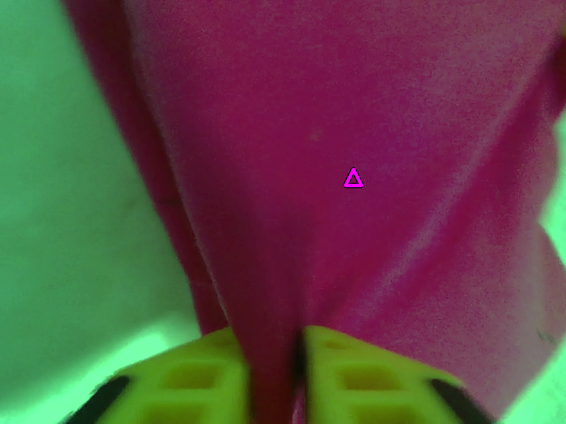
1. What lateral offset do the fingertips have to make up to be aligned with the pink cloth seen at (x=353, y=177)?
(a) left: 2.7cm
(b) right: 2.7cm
b
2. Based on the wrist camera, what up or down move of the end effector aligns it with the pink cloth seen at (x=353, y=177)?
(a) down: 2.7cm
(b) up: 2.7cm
b
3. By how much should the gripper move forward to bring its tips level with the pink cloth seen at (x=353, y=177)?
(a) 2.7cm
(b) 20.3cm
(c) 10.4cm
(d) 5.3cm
d
